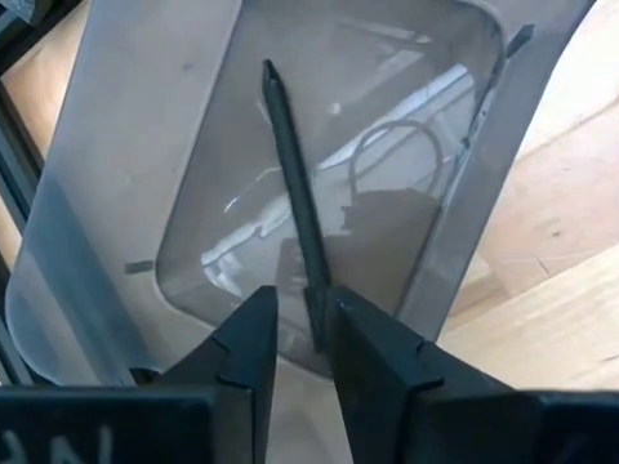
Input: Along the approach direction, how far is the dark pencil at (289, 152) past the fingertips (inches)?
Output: ~3.9 inches
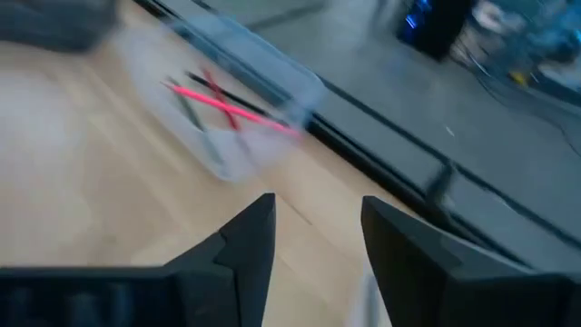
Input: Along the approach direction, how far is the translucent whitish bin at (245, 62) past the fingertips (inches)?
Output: ~12.7 inches
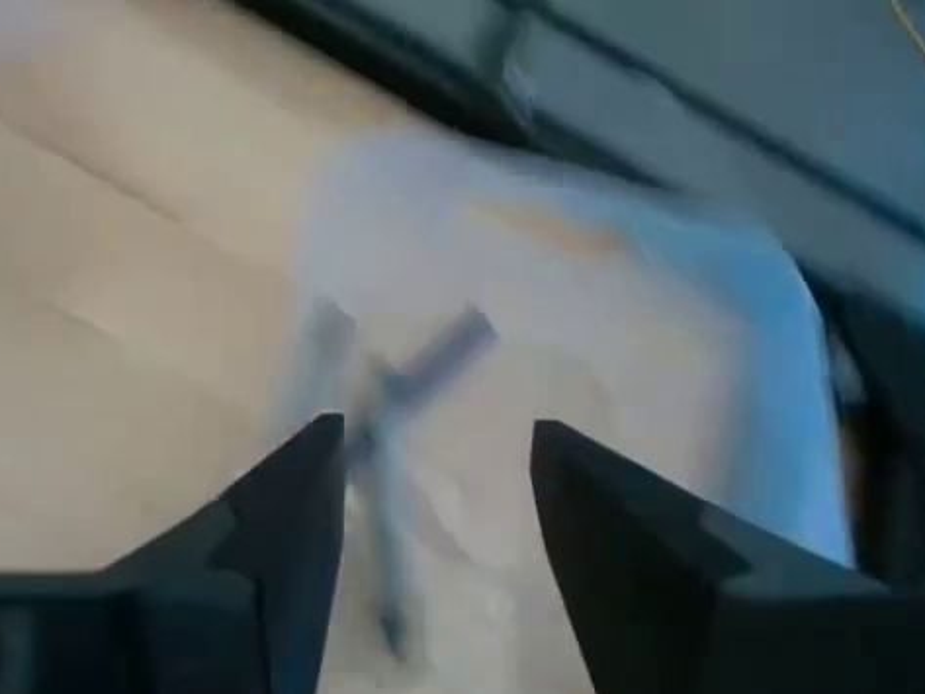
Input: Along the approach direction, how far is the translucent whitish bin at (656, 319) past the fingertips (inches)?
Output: ~6.3 inches
